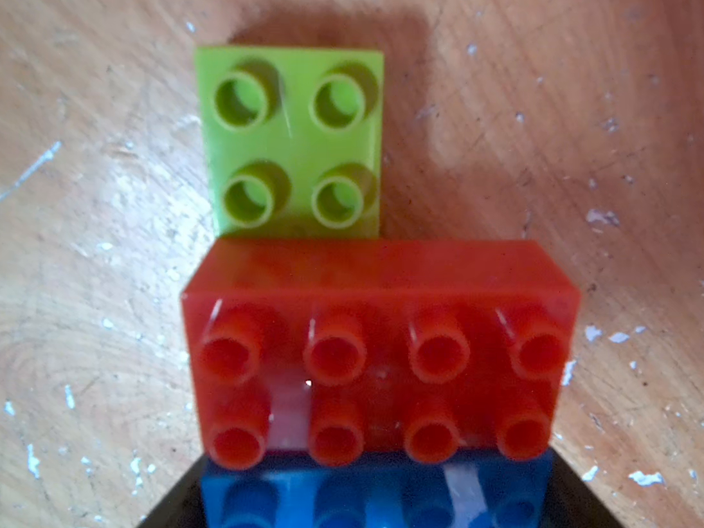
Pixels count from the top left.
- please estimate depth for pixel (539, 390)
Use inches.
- About 3.0 in from the camera.
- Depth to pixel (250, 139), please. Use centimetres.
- Pixel (250, 139) sits about 7.6 cm away.
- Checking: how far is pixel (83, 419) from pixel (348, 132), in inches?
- 4.4 in or so.
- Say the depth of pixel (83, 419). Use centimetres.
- 13.0 cm.
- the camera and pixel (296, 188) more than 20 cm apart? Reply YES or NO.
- NO
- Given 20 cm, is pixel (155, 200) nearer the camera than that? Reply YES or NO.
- YES
